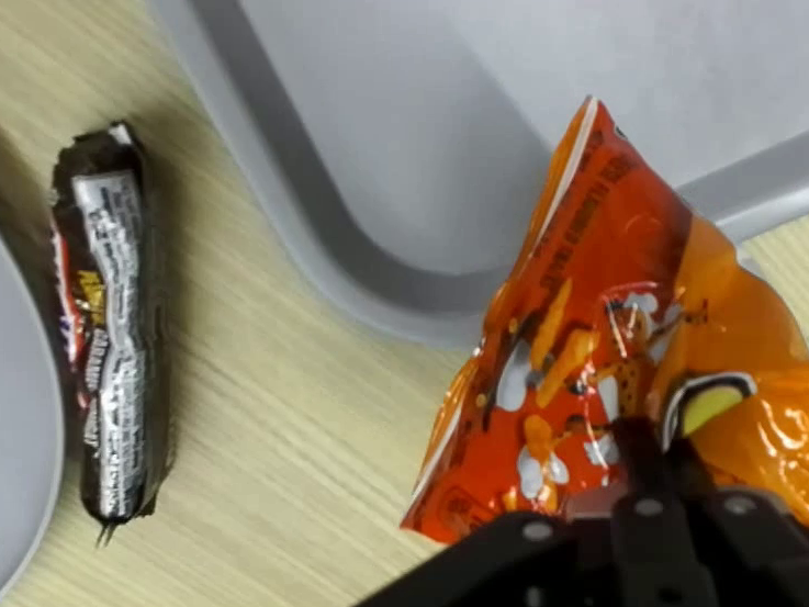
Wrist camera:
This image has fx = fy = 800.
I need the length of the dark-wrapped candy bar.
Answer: Maybe 12.5 centimetres.
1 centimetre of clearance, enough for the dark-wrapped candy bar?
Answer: no
